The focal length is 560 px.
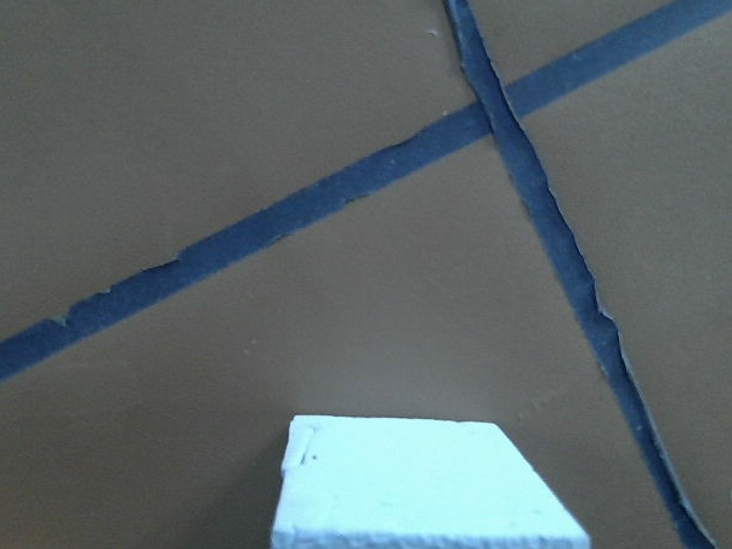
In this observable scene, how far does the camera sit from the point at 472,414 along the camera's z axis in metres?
0.165

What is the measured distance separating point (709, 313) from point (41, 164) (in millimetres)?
193

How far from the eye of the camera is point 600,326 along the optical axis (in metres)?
0.164

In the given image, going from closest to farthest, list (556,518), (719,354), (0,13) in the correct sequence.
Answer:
1. (556,518)
2. (0,13)
3. (719,354)

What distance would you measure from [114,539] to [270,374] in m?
0.066

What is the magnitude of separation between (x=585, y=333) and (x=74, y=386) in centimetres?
14.6

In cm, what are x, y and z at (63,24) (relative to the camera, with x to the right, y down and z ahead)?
(-7.9, -6.5, 14.7)

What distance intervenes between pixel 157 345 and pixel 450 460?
8.5 centimetres

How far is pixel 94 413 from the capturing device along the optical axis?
15.8 centimetres

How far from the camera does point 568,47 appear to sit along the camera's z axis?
0.514 feet

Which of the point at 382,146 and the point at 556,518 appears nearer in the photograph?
the point at 556,518

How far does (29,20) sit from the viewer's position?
0.147 meters

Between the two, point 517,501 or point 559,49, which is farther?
point 559,49

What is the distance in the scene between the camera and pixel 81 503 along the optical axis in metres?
0.160

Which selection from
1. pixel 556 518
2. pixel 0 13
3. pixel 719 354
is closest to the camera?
pixel 556 518

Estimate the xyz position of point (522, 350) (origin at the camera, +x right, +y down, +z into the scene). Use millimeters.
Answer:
(45, 22, 164)

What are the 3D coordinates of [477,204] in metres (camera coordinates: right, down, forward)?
(0.031, -0.020, 0.159)

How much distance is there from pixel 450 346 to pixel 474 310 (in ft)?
0.041

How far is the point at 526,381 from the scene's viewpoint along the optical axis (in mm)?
165

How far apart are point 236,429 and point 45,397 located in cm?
5.3

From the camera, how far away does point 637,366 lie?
0.546 ft

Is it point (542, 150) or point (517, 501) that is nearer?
point (517, 501)

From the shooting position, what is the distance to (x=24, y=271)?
0.502ft
